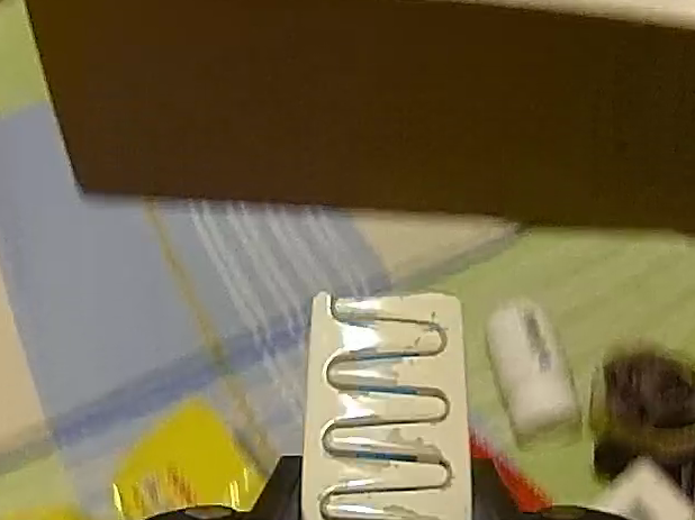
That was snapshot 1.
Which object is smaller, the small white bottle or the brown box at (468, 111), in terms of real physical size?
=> the small white bottle
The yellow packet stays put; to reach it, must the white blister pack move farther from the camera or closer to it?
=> farther
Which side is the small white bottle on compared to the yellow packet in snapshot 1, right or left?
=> right
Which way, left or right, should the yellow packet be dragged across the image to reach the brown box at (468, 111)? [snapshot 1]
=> right
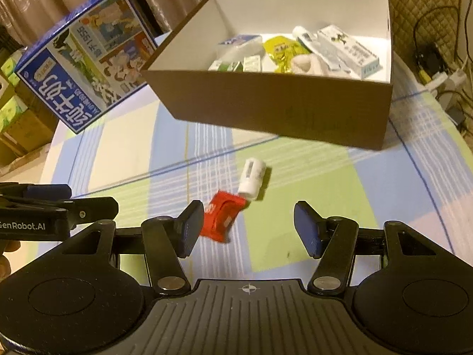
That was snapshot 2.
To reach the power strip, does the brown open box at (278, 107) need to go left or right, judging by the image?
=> right
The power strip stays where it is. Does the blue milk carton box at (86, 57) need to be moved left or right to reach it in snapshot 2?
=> right
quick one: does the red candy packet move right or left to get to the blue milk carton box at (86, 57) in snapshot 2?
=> left
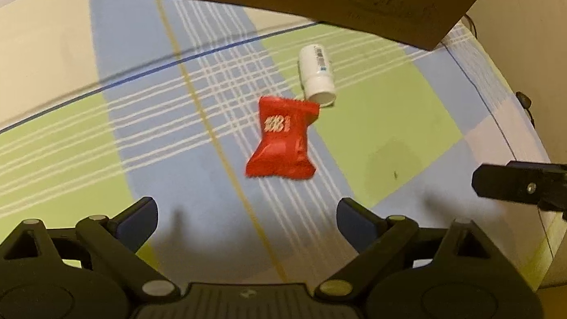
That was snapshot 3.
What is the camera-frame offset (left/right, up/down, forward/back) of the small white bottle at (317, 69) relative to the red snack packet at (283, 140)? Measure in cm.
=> right by 3.0cm, up by 5.6cm, forward by 1.9cm
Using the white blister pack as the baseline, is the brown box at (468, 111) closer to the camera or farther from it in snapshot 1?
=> farther
